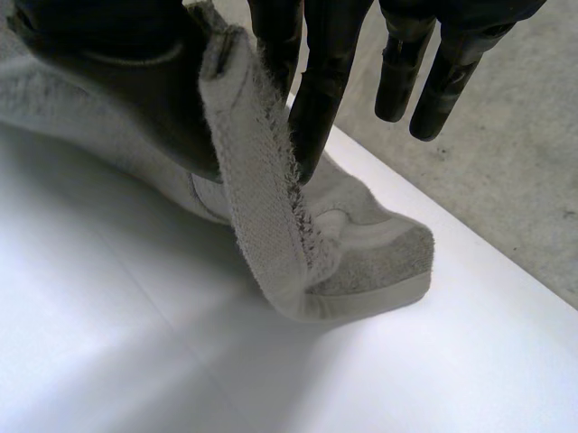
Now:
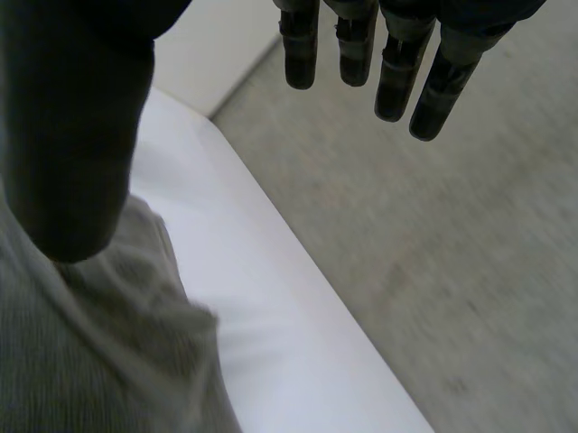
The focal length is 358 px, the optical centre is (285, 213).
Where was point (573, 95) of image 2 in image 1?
out of view
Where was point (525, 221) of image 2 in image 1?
out of view
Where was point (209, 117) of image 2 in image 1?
out of view
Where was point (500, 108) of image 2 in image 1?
out of view
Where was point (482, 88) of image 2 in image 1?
out of view
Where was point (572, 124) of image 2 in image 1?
out of view
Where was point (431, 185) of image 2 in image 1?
out of view
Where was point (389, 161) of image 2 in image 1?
out of view
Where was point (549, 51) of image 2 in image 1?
out of view
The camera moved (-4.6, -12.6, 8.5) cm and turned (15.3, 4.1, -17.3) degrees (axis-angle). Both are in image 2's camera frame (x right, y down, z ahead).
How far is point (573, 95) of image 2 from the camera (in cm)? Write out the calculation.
Match in image 1: out of view, so can't triangulate
Estimated depth ≈ 53.3 cm
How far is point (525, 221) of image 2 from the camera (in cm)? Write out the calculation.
Match in image 1: out of view, so can't triangulate
Estimated depth ≈ 53.4 cm
